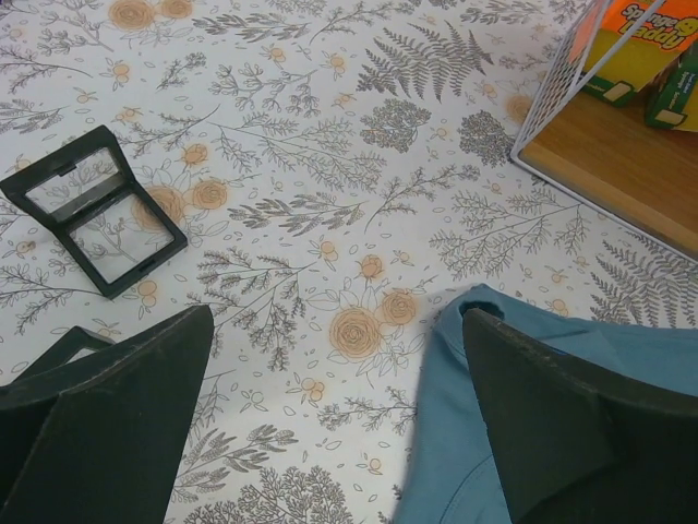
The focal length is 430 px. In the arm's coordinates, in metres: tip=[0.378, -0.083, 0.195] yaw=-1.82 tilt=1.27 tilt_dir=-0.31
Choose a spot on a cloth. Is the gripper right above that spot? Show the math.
Cloth: at (452, 488)
Spot straight below the gripper: (296, 381)
Error right in the picture ≈ 0.108 m
Error up in the picture ≈ -0.069 m
Picture right, in the arm's axes = (cos(yaw), sin(yaw)) = (cos(-1.82), sin(-1.82)) = (-0.247, -0.969)
Picture up, in the arm's axes = (-sin(yaw), cos(yaw)) = (0.969, -0.247)
Move = error right × picture right + error up × picture up = 0.108 × (-0.247, -0.969) + (-0.069) × (0.969, -0.247) = (-0.094, -0.088) m
Goal = tip + move = (0.378, -0.083) + (-0.094, -0.088) = (0.284, -0.171) m
Distance to move = √((-0.094)² + (-0.088)²) = 0.129 m
Lined up (within 0.02 m)? 0.129 ≥ 0.02, so no
